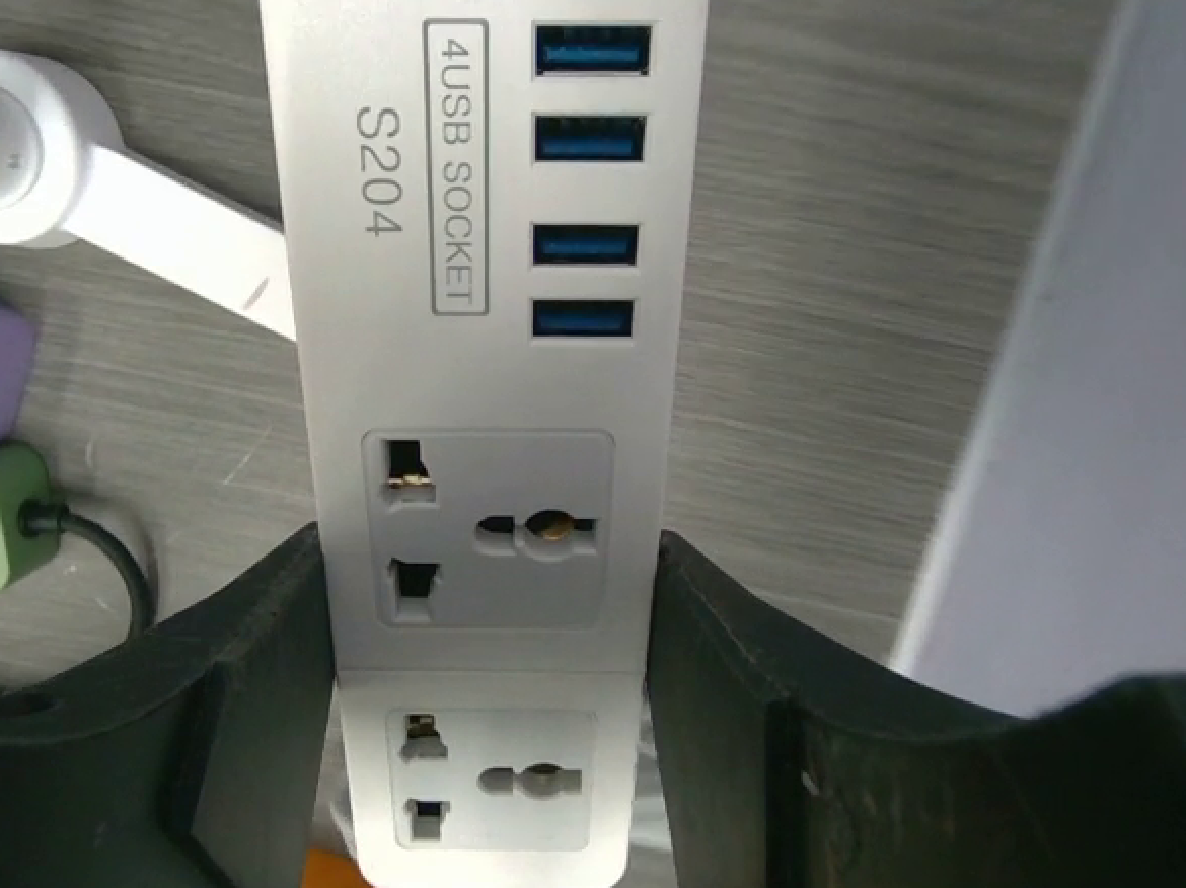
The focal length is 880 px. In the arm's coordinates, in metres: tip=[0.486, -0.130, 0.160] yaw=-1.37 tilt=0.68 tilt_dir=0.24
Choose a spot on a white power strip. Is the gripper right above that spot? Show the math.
White power strip: at (483, 63)
Where the gripper would land: (488, 544)
Error right in the picture ≈ 0.002 m
Error up in the picture ≈ 0.069 m
Picture right, in the arm's axes = (cos(yaw), sin(yaw)) = (cos(-1.37), sin(-1.37)) = (0.199, -0.980)
Picture up, in the arm's axes = (-sin(yaw), cos(yaw)) = (0.980, 0.199)
Move = error right × picture right + error up × picture up = 0.002 × (0.199, -0.980) + 0.069 × (0.980, 0.199) = (0.068, 0.012) m
New position = tip + move = (0.486, -0.130) + (0.068, 0.012) = (0.554, -0.118) m
Distance to move = √(0.068² + 0.012²) = 0.069 m
Lined up (within 0.02 m)? 0.069 ≥ 0.02, so no
